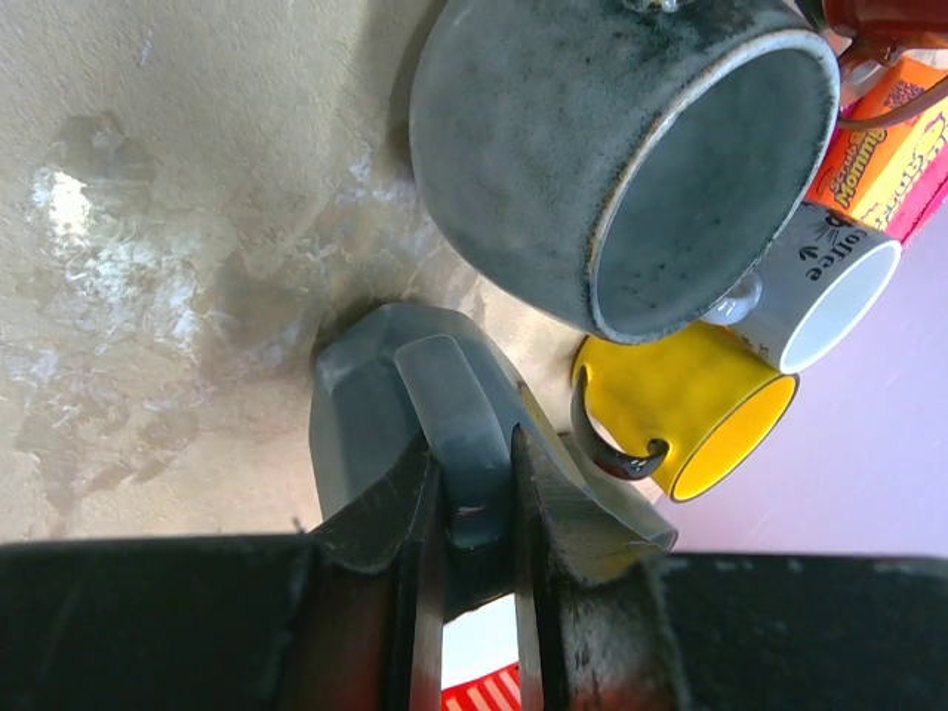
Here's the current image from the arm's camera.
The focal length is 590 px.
Query: Reading this photo right to left, which comes first, the curved handle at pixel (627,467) or the white mug at pixel (827,267)? Answer in JSON.
Result: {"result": "the white mug"}
Query: If the white mug at pixel (827,267) slid into the curved handle, which way would the curved handle get knocked from the camera's view, left or right? Answer in JSON.
Result: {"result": "left"}
Query: Seen from the wrist camera, if a straight sideways move brings the gripper against the yellow mug at pixel (689,399), which side of the yellow mug at pixel (689,399), right or left, stays untouched? Answer in JSON.
Result: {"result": "right"}
Query: To get farther from the yellow mug at pixel (689,399), which way should the gripper slide sideways in the camera's view, right or left? Answer in JSON.
Result: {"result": "left"}
